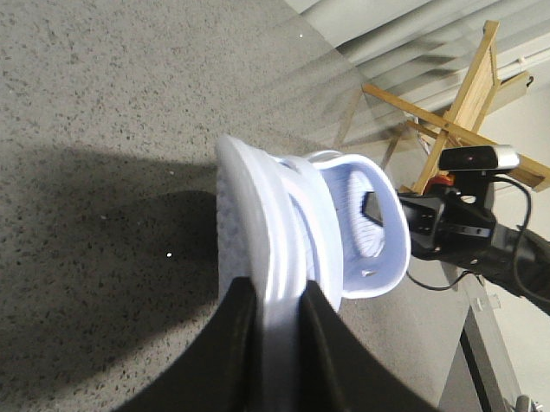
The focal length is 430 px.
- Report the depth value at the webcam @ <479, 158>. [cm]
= 41.6
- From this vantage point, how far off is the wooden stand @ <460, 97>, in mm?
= 815
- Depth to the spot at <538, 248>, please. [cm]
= 43.5
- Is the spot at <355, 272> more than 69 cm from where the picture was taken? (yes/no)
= no
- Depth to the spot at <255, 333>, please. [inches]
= 3.9
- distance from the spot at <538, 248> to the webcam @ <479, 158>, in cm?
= 11.2
